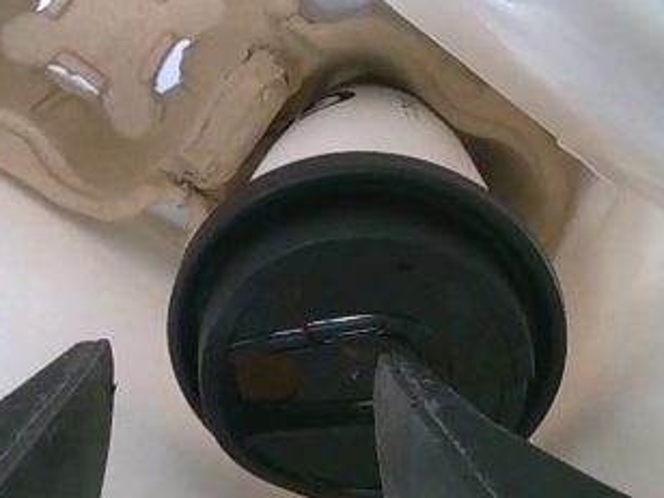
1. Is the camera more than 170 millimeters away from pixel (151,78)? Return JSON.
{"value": true}
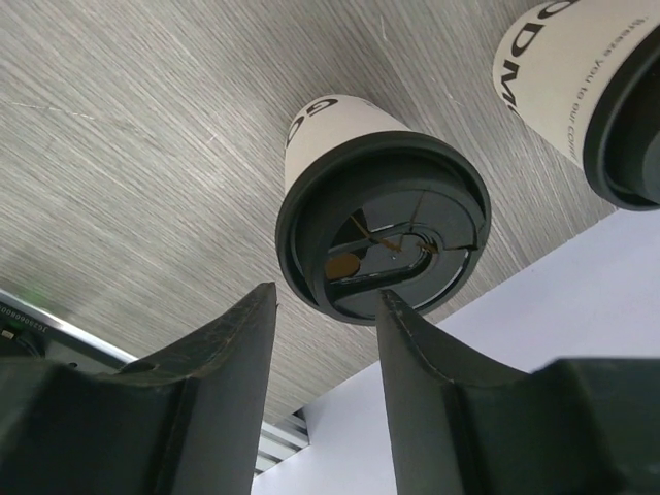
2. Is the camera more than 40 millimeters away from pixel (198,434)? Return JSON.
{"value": true}
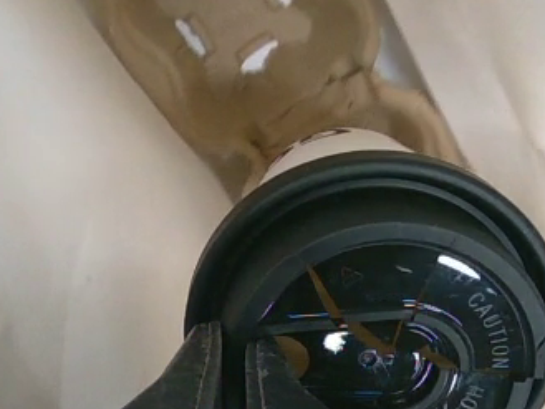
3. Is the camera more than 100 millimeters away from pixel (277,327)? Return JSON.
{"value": true}
